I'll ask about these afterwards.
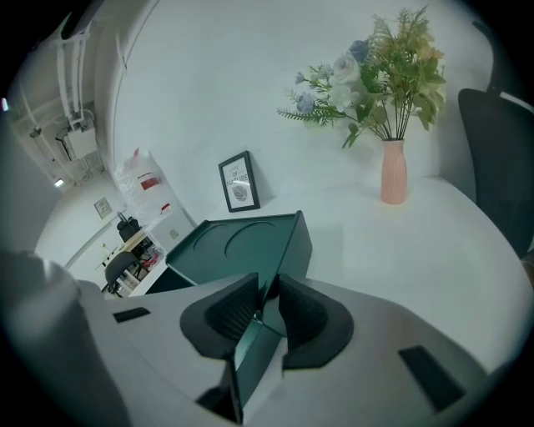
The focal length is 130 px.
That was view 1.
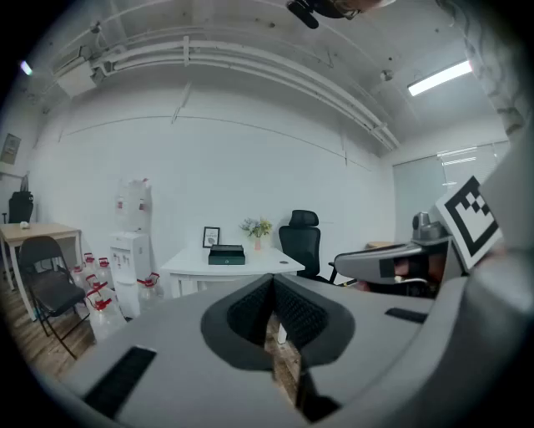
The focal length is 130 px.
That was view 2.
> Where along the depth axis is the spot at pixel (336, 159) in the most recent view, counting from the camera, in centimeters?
179.1 cm
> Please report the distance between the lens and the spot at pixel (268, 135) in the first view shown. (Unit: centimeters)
35.7 cm
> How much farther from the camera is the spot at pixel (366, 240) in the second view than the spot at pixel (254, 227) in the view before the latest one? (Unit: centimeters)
182.9 cm
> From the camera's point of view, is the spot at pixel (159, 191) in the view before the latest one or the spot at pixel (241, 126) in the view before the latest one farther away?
the spot at pixel (159, 191) in the view before the latest one
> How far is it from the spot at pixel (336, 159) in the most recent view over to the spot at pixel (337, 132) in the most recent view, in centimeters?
60.2 cm
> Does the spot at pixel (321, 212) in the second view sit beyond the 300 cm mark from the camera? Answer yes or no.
no
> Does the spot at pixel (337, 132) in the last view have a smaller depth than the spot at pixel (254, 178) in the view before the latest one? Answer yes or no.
no
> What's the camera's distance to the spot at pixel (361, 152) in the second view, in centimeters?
207.8 cm
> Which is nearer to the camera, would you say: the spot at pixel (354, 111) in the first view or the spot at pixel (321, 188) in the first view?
the spot at pixel (354, 111) in the first view
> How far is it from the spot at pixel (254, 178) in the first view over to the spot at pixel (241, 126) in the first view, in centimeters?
18.6 cm
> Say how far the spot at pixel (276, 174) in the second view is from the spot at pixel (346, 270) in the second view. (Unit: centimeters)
140.7 cm
